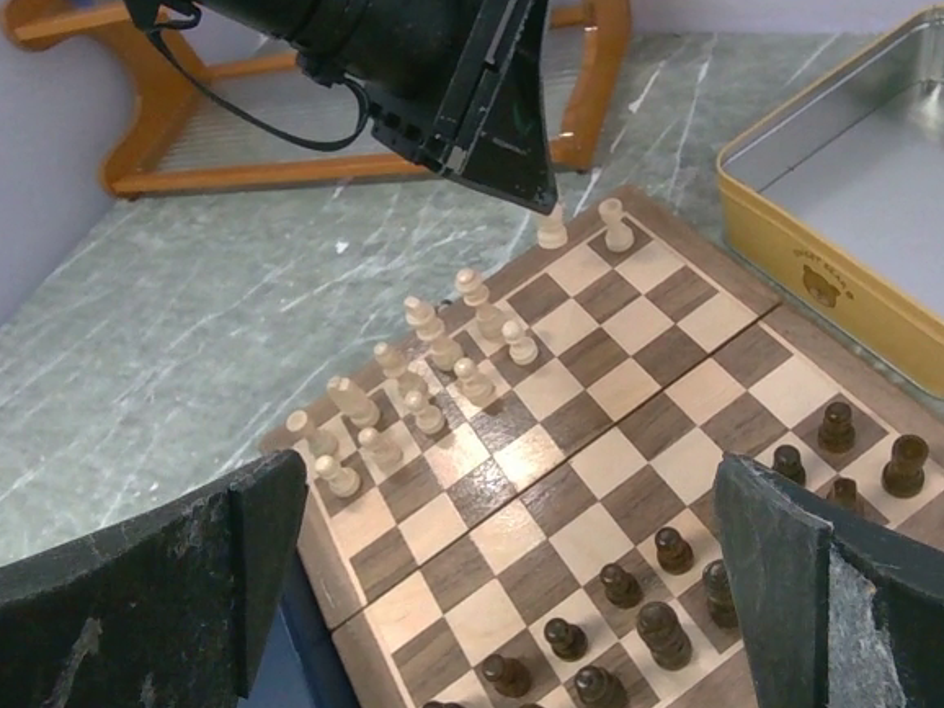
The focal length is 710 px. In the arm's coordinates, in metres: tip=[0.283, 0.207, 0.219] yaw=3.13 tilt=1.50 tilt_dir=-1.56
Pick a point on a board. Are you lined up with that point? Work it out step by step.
Board: at (683, 371)
Going straight down, the gripper lands at: (655, 680)
Gap right in the picture ≈ 0.028 m
Gap up in the picture ≈ 0.150 m
Picture right, in the arm's axes = (cos(yaw), sin(yaw)) = (cos(3.13), sin(3.13)) = (-1.000, 0.012)
Picture up, in the arm's axes = (-sin(yaw), cos(yaw)) = (-0.012, -1.000)
Move = gap right * picture right + gap up * picture up = 0.028 * (-1.000, 0.012) + 0.150 * (-0.012, -1.000) = (-0.030, -0.150) m
Target = tip + move = (0.283, 0.207) + (-0.030, -0.150) = (0.253, 0.057) m
Distance to move = sqrt((-0.030)^2 + (-0.150)^2) = 0.153 m
Lined up (within 0.02 m)? 0.153 >= 0.02, so no
